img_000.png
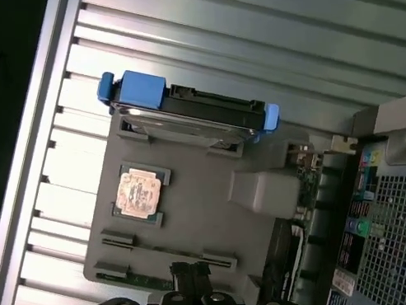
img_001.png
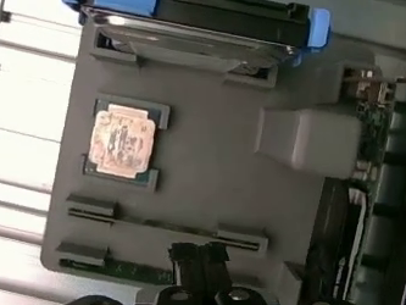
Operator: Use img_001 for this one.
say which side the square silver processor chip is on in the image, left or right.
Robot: Left.
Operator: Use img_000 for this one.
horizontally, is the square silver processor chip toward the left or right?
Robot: Left.
